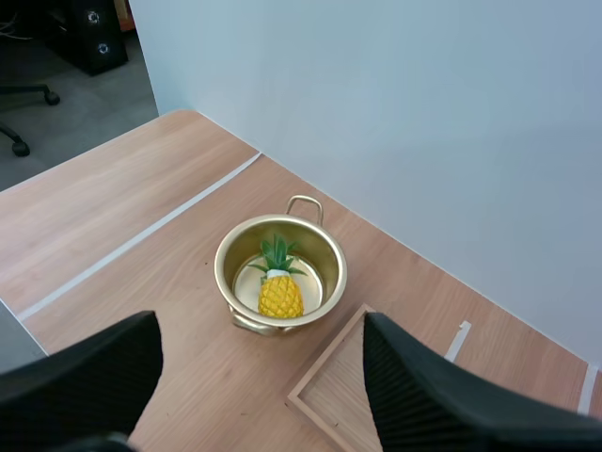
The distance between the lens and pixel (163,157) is 25.6 inches.
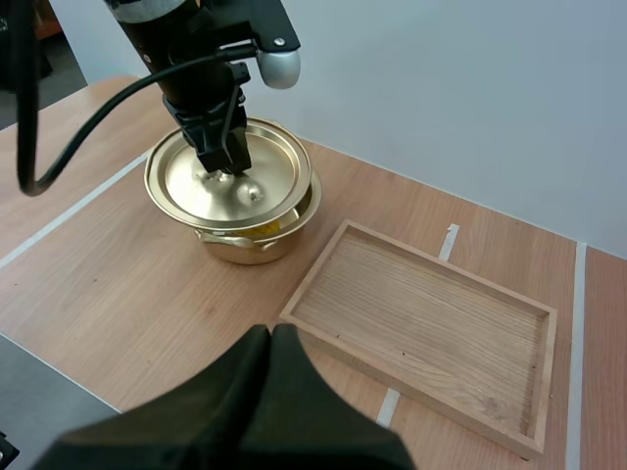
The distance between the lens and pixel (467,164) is 20.2 inches.
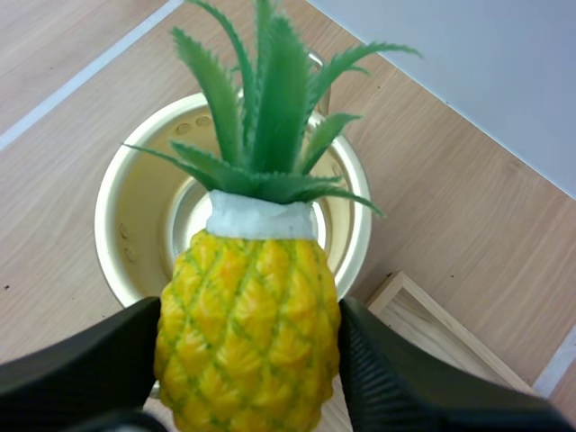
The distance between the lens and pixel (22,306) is 10.4 inches.
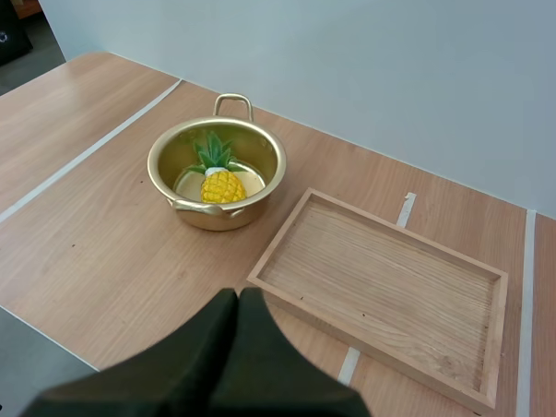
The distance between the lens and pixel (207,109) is 24.0 inches.
